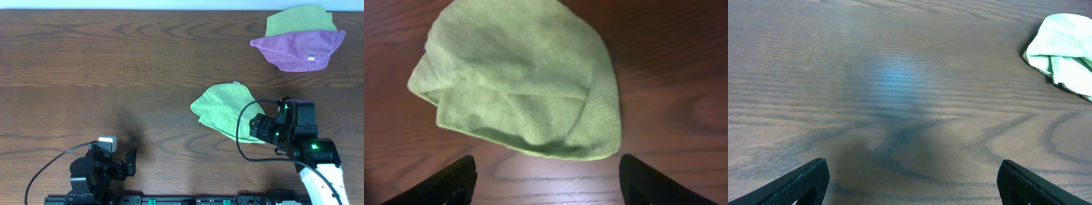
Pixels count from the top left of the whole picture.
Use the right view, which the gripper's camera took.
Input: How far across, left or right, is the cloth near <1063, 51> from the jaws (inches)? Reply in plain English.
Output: 9.3 in to the right, approximately.
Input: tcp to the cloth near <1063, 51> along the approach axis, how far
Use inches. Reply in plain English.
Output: Close to 8.6 in.
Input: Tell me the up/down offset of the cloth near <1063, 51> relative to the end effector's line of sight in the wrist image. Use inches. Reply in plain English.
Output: It's 0.7 in up.
